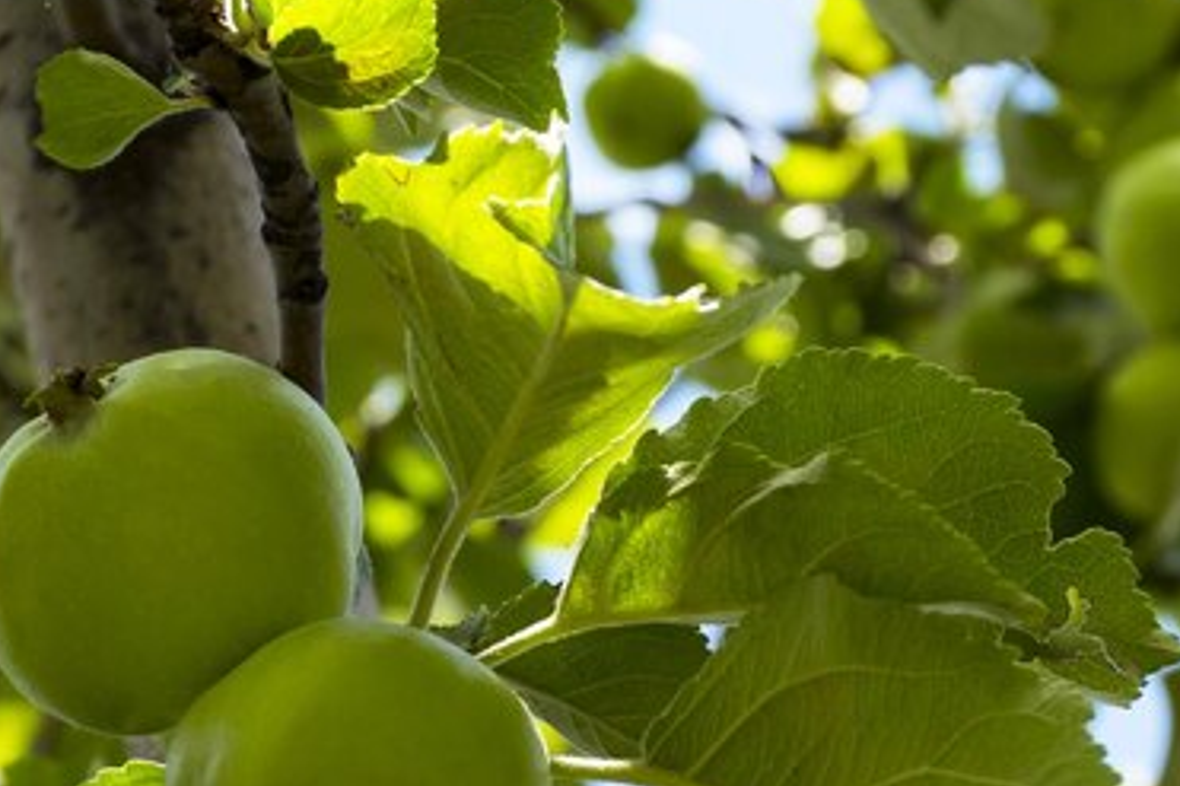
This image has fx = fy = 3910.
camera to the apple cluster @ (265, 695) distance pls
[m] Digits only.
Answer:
0.496
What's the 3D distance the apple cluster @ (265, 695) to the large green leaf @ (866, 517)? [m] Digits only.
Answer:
0.087
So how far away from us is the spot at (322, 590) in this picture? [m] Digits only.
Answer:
0.526
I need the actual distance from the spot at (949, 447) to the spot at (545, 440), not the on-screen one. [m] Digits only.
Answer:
0.058
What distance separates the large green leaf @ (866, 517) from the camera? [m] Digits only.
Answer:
0.532
